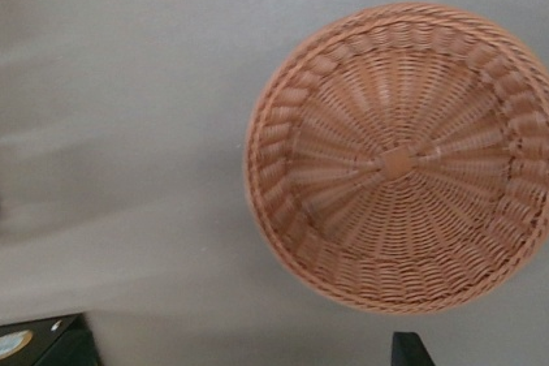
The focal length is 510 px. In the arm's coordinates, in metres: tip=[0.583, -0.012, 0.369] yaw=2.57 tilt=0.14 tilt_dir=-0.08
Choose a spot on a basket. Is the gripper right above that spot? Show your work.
Basket: pixel (409, 158)
Spot straight below the gripper: (315, 147)
Error right in the picture ≈ 0.093 m
Error up in the picture ≈ -0.010 m
Picture right, in the arm's axes = (cos(yaw), sin(yaw)) = (cos(2.57), sin(2.57)) = (-0.841, 0.541)
Picture up, in the arm's axes = (-sin(yaw), cos(yaw)) = (-0.541, -0.841)
Move = error right × picture right + error up × picture up = 0.093 × (-0.841, 0.541) + (-0.010) × (-0.541, -0.841) = (-0.073, 0.059) m
Target = tip + move = (0.583, -0.012) + (-0.073, 0.059) = (0.510, 0.047) m
Distance to move = √((-0.073)² + 0.059²) = 0.094 m
Lined up (within 0.02 m)? 0.094 ≥ 0.02, so no
